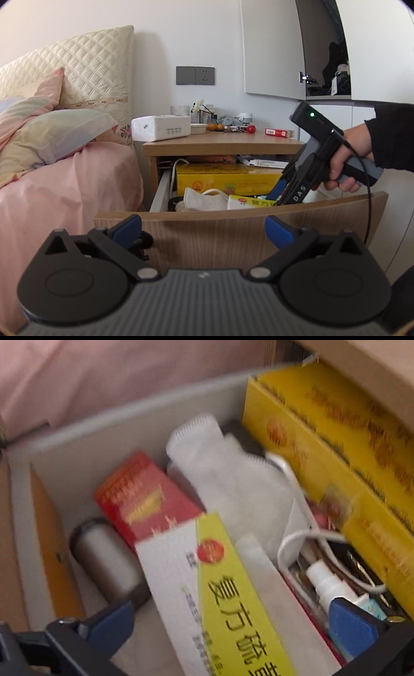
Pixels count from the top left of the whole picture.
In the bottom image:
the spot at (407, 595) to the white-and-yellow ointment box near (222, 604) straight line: 4.9in.
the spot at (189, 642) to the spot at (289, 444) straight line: 6.6in.
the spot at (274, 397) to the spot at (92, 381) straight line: 7.3in.
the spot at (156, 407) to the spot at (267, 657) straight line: 8.0in.
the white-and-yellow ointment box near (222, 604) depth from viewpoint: 6.7in.
